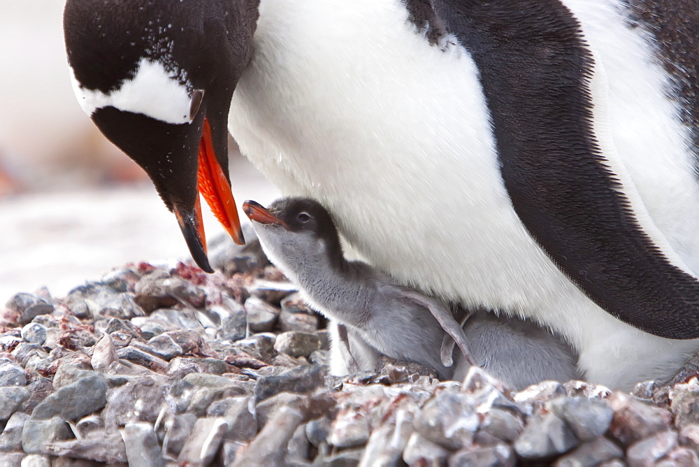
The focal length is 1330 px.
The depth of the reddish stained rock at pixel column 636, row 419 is 0.64 meters.
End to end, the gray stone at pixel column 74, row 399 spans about 0.05 meters.
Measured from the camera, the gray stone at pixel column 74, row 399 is 0.75 meters away.
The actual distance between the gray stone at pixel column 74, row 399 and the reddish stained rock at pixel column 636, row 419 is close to 0.31 meters.
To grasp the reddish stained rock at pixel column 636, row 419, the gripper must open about 0.03 meters.
